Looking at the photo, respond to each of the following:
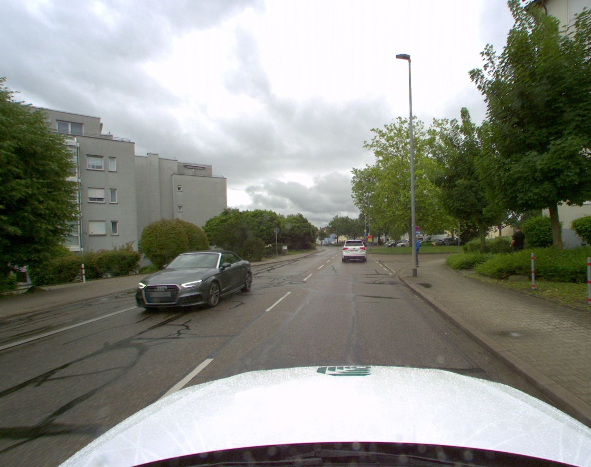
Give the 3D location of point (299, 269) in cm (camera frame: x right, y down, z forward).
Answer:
(34, 202, 1901)

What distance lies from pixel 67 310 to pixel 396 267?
1449 centimetres

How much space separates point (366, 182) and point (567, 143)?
40639 millimetres

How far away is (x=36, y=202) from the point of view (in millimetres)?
12356

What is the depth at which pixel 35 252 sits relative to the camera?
13119 mm

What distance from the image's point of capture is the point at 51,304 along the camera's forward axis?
10.8 metres

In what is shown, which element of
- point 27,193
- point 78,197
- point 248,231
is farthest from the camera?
point 248,231

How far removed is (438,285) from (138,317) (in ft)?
27.1

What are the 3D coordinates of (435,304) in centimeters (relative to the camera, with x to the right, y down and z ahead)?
(317, 157, 706)

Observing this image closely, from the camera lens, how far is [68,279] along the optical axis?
2163cm

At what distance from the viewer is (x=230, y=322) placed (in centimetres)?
659

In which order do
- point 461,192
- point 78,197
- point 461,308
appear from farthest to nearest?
point 461,192
point 78,197
point 461,308

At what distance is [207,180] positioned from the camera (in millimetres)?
48370

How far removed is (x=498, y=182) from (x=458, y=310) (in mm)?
5315

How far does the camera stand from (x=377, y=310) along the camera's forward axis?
23.0ft

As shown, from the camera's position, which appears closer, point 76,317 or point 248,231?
point 76,317

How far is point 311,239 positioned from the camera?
6057 cm

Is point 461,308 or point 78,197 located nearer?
point 461,308

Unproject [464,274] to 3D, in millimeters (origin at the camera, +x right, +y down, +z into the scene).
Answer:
(6313, 1497, 11563)

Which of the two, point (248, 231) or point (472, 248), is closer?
point (472, 248)

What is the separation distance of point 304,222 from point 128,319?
45070mm

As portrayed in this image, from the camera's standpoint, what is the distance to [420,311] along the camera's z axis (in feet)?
22.0

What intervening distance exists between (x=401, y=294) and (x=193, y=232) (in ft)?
59.6
